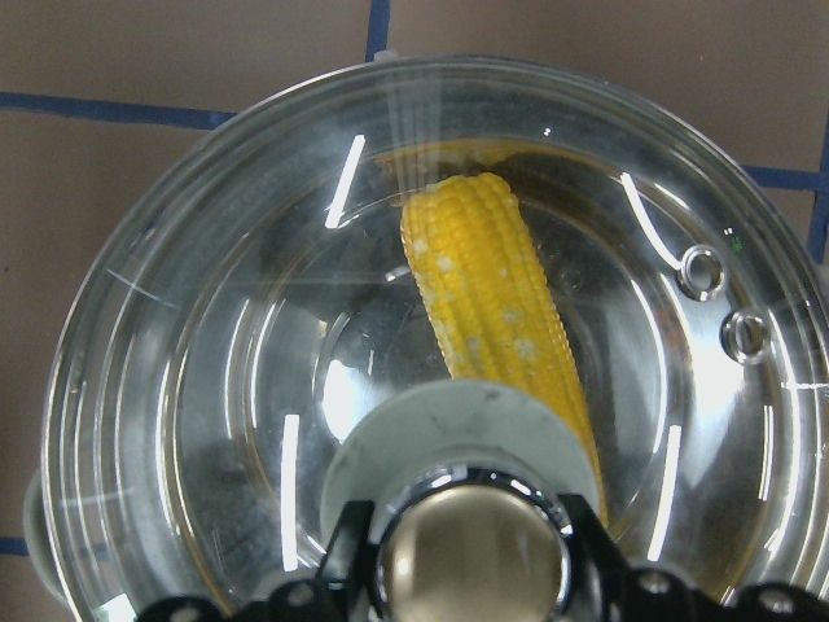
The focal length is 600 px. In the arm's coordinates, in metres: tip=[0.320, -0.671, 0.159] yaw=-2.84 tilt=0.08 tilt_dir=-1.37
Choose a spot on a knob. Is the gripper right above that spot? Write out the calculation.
Knob: at (474, 570)
Where the gripper would land: (461, 527)
Offset right in the image: about 0.000 m
Offset up in the image: about 0.007 m (measured in the arm's xy plane; from this camera angle, the point appears below the landing spot)
Image right, in the arm's axes = (cos(yaw), sin(yaw)) = (cos(-2.84), sin(-2.84)) = (-0.955, -0.297)
Image up, in the arm's axes = (-sin(yaw), cos(yaw)) = (0.297, -0.955)
Move = offset right * image right + offset up * image up = 0.000 * (-0.955, -0.297) + 0.007 * (0.297, -0.955) = (0.002, -0.007) m
New position = tip + move = (0.320, -0.671) + (0.002, -0.007) = (0.322, -0.678) m
Distance to move = sqrt(0.002^2 + (-0.007)^2) = 0.007 m
Lined up (within 0.02 m)? 0.007 < 0.02, so yes
